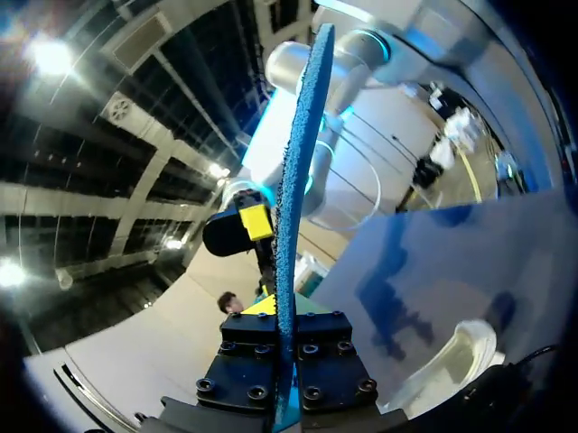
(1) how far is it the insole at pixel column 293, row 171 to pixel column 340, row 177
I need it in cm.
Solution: My estimate is 217.2cm.
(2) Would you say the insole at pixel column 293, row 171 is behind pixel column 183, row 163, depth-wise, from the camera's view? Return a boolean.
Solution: false
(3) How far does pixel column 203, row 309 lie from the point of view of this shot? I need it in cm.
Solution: About 224.7cm.
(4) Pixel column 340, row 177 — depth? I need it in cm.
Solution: It's about 209.2cm away.
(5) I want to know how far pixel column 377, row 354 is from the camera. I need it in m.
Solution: The depth is 0.311m.
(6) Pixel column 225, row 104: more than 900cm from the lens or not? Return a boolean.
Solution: false
